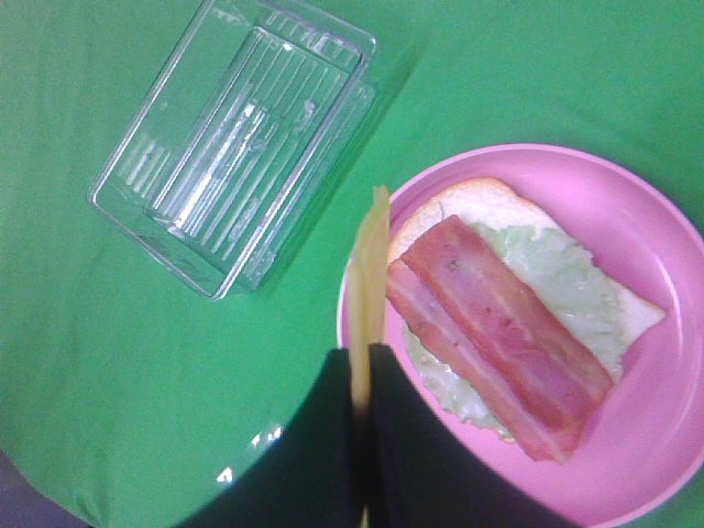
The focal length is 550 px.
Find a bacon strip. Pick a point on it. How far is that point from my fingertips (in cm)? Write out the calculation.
Where the fingertips would meet: pixel (353, 387), depth: about 12.0 cm
Bacon strip: pixel (543, 384), depth: about 29.3 cm
Forward = object depth - fingertip depth = 29.3 - 12.0 = 17.3 cm
Right of the fingertips: about 10.1 cm
Down from the fingertips: about 4.3 cm
Total distance = sqrt(forward^2 + right^2 + down^2) = sqrt(17.3^2 + 10.1^2 + 4.3^2) = 20.5 cm
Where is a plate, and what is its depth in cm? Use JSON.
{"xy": [641, 448], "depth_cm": 29.2}
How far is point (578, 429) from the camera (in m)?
0.286
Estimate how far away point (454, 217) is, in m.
0.329
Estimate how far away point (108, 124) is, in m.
0.457
